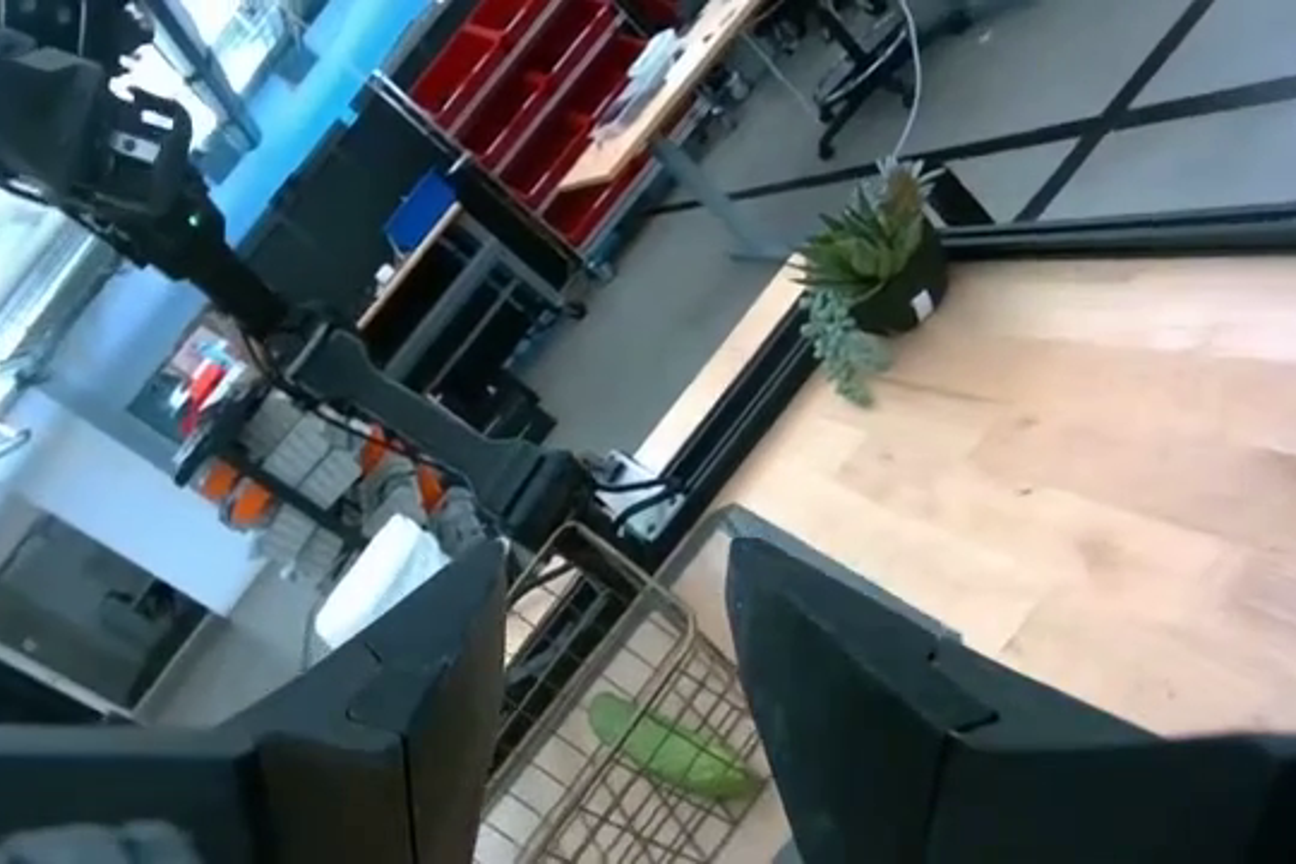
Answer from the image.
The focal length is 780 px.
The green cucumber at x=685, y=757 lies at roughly 468 millimetres from the camera.
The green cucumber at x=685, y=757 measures 37 millimetres across.
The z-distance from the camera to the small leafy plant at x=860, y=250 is 559 millimetres.
